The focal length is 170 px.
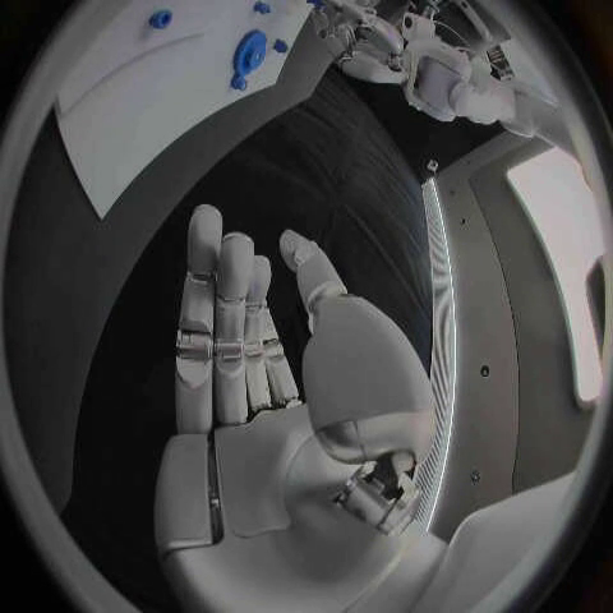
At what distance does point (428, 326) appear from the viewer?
111.7 cm

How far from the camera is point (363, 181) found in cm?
102.0

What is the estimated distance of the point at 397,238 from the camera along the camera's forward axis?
110.0 cm

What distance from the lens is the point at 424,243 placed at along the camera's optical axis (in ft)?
4.544

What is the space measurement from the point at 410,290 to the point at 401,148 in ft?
6.141

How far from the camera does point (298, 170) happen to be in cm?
74.4

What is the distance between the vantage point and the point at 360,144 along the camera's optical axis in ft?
3.778

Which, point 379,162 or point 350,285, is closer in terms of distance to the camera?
point 350,285

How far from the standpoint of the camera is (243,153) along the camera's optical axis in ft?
1.986

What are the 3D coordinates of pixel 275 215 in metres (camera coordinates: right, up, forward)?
(-0.103, 0.286, 0.633)

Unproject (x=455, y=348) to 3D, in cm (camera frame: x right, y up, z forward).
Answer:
(127.3, -27.7, 106.9)

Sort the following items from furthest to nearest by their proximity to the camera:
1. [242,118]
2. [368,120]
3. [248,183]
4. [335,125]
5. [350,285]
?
[368,120]
[335,125]
[350,285]
[248,183]
[242,118]

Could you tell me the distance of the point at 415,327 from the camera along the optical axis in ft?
3.322

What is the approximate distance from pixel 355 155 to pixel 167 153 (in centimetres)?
130.9

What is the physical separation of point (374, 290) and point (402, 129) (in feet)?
6.897

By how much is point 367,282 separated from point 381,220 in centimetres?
46.2

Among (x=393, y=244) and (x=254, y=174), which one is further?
(x=393, y=244)

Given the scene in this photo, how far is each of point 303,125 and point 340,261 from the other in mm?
753

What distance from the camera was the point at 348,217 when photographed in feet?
2.815

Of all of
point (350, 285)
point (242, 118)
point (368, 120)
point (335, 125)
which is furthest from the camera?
point (368, 120)

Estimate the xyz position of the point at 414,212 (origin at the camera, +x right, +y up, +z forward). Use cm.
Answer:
(113.2, 75.4, 141.2)

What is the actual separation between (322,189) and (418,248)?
102.8 cm

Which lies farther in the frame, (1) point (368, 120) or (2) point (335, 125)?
(1) point (368, 120)
